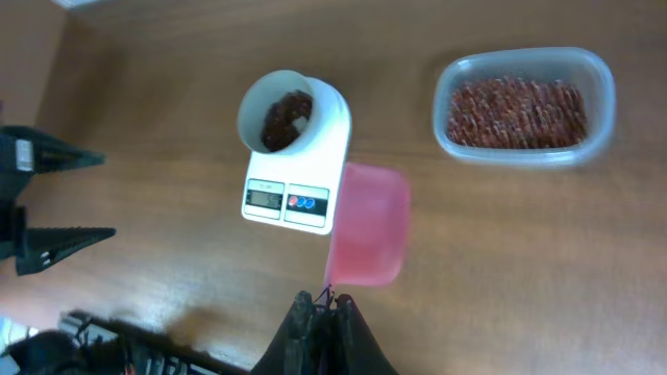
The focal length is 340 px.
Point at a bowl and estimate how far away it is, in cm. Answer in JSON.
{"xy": [570, 64], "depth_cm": 34.1}
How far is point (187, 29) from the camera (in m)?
0.71
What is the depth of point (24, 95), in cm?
85.8
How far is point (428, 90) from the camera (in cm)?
46.7
